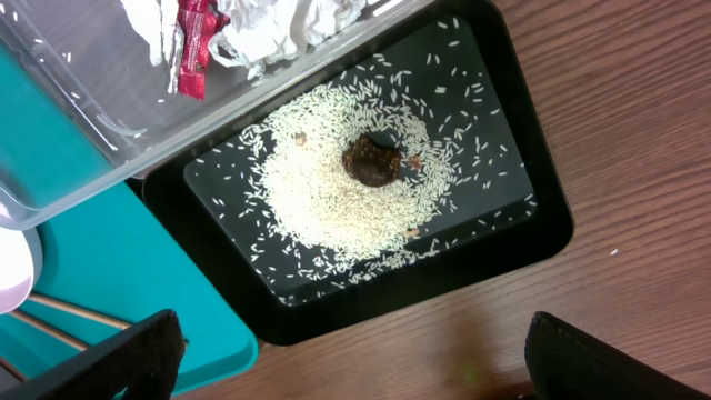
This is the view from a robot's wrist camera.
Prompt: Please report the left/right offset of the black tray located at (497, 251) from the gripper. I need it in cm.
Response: Right: 11.4 centimeters

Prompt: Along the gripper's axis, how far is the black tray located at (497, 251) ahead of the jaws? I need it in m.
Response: 0.171 meters

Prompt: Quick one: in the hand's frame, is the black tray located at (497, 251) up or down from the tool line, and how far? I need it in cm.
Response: Down: 8.6 centimeters

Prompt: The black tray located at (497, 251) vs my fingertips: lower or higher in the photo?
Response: Higher

